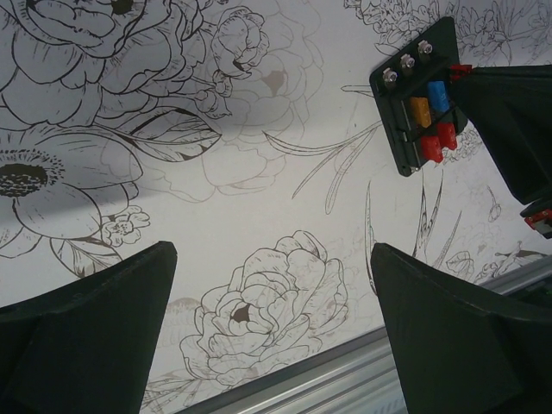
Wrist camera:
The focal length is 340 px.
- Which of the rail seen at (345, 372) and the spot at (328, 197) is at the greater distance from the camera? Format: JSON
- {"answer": "rail seen at (345, 372)"}
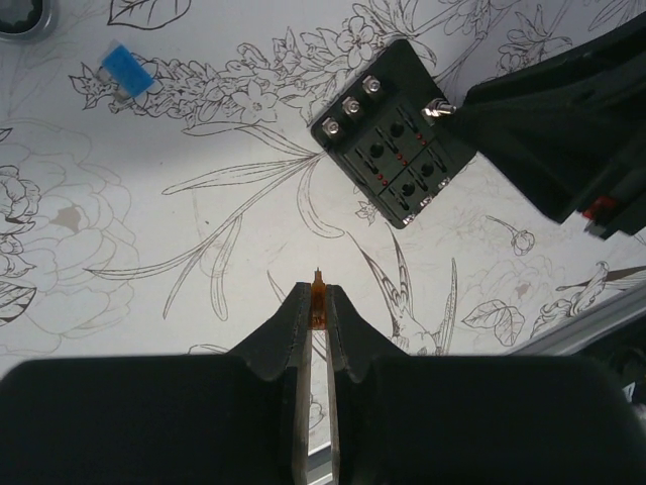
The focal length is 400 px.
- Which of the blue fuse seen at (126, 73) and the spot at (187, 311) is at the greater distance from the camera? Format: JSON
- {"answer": "spot at (187, 311)"}
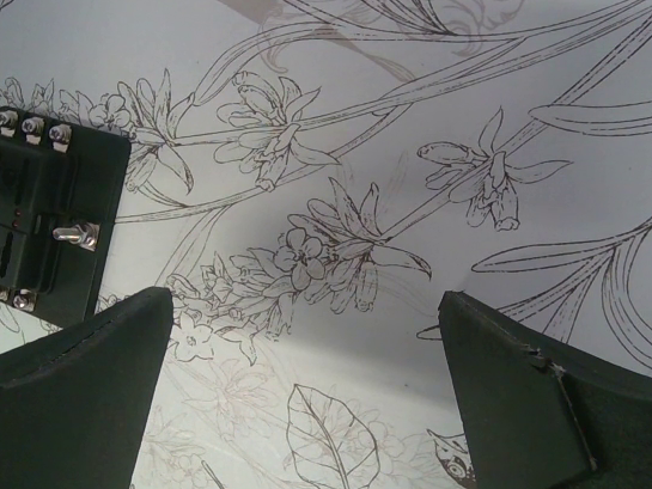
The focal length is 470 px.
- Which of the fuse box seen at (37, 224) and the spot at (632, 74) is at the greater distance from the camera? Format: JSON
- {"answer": "fuse box seen at (37, 224)"}
